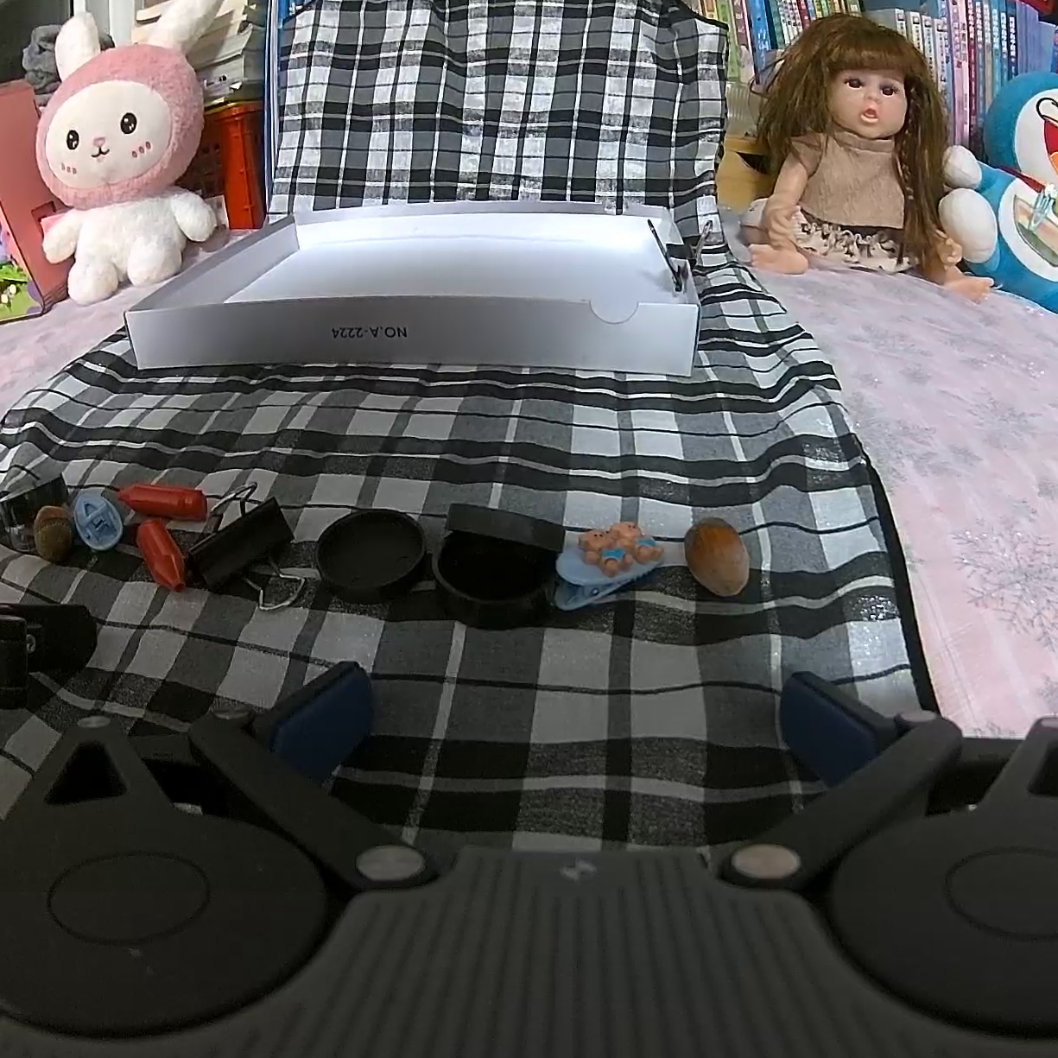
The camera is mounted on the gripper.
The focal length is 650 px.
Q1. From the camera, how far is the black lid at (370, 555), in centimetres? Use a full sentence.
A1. The black lid at (370, 555) has a depth from the camera of 18.7 cm.

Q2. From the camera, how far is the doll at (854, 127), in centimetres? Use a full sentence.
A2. The doll at (854, 127) has a depth from the camera of 40.4 cm.

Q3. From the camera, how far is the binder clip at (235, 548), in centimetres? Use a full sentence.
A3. The binder clip at (235, 548) has a depth from the camera of 17.8 cm.

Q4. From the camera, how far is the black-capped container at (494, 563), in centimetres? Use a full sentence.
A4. The black-capped container at (494, 563) has a depth from the camera of 17.6 cm.

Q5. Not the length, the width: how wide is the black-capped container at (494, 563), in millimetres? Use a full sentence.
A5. For the black-capped container at (494, 563), the width is 33 mm.

